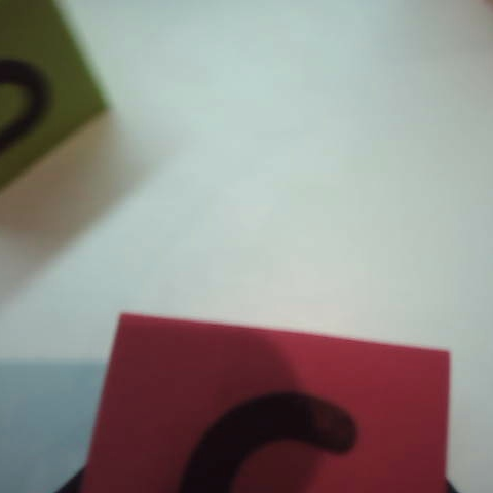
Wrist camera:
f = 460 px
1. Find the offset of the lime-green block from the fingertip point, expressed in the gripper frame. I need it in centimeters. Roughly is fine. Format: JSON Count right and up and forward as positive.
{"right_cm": -6, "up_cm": 6, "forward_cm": 5}
